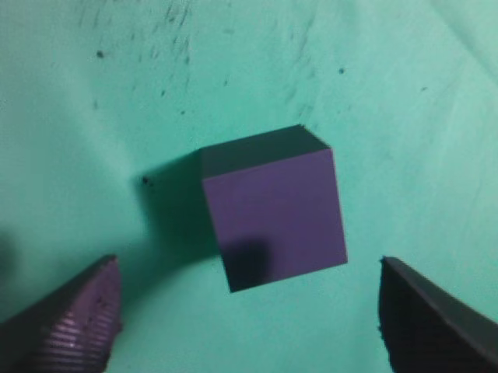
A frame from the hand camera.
1. The purple cube block at (274,218): still ahead of the fingertips after they advance 32 mm in the direction they face? Write 1 for yes and 0 for no.
1
2. How far is the purple cube block at (274,218) laterally from where the fingertips are (mm)? Use a full sentence.
Lining my fingers up with the purple cube block at (274,218) takes a sideways move of 13 mm right.
